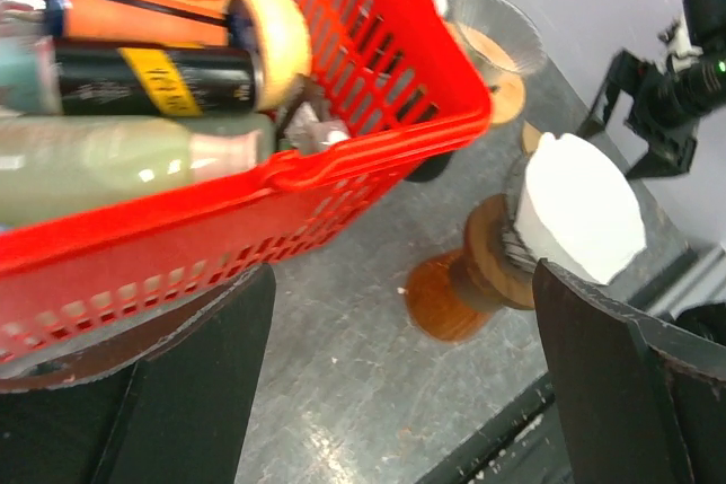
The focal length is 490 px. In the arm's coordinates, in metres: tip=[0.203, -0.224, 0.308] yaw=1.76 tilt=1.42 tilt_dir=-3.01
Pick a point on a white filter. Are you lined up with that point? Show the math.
White filter: at (580, 227)
Going straight down, the gripper lands at: (261, 412)
Offset right in the picture ~ 0.158 m
Offset up in the picture ~ 0.093 m
Picture right, in the arm's axes = (cos(yaw), sin(yaw)) = (cos(1.76), sin(1.76)) = (-0.188, 0.982)
Picture up, in the arm's axes = (-sin(yaw), cos(yaw)) = (-0.982, -0.188)
Move = offset right * picture right + offset up * picture up = 0.158 * (-0.188, 0.982) + 0.093 * (-0.982, -0.188) = (-0.121, 0.138) m
Goal = tip + move = (0.203, -0.224) + (-0.121, 0.138) = (0.082, -0.086) m
Length of the move = sqrt((-0.121)**2 + 0.138**2) = 0.184 m
Lined up (within 0.02 m)? 0.184 >= 0.02, so no
